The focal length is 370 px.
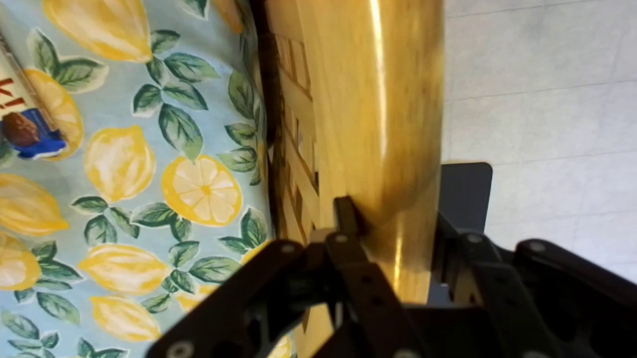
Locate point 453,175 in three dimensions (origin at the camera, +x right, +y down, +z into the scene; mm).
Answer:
(430, -15, 1179)

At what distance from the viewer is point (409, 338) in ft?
0.24

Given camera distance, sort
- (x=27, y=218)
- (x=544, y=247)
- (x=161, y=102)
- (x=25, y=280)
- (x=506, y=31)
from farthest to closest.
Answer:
(x=506, y=31), (x=25, y=280), (x=27, y=218), (x=161, y=102), (x=544, y=247)

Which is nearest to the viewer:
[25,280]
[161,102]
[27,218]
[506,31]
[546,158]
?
[161,102]

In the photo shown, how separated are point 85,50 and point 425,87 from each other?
30.0cm

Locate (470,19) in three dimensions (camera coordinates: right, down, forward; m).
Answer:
(0.402, -0.429, 0.973)

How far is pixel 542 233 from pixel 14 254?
1419 mm

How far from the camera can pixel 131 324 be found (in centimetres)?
42.9

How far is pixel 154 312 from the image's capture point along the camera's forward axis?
420 mm

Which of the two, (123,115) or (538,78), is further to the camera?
(538,78)

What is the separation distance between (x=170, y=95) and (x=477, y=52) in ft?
3.08

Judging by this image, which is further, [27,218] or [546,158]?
[546,158]

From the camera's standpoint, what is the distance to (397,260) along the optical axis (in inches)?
5.73

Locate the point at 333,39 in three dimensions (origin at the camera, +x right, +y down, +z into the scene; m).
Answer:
(0.005, -0.053, 0.136)

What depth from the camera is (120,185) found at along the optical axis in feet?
1.17

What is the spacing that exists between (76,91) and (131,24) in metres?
0.08

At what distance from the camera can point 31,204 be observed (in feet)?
1.19

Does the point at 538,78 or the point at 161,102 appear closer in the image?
the point at 161,102

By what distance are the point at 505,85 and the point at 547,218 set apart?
511 millimetres

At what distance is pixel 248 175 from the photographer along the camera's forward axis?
1.163ft

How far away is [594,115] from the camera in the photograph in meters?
1.09

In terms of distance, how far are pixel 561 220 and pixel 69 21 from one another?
1430 millimetres

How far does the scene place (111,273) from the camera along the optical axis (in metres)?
0.40
